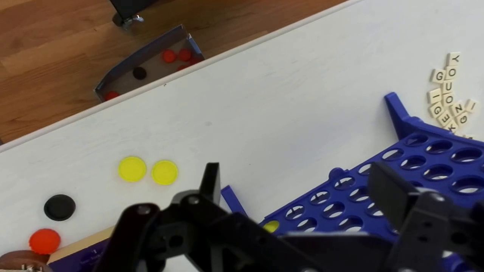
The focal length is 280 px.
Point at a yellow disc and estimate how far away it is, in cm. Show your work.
Location: (163, 172)
Opposite edges: (151, 172), (177, 172)
Apparent span = 177 - 151 = 26 px
True span ≈ 3.2 cm
Depth = focal length · true span / apparent span = 280 · 3.2 / 26 = 34.5 cm
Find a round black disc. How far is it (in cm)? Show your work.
Location: (59, 207)
Opposite edges: (49, 218), (70, 197)
Apparent span = √((70 - 49)² + (218 - 197)²) = 30 px
True span ≈ 3.5 cm
Depth = focal length · true span / apparent span = 280 · 3.5 / 30 = 32.7 cm
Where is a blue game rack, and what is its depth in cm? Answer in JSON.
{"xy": [436, 158], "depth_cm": 29.1}
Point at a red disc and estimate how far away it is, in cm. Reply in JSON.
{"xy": [168, 56], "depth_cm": 70.1}
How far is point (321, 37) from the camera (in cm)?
35.0
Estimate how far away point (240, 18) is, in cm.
91.6
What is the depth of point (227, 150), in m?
0.360
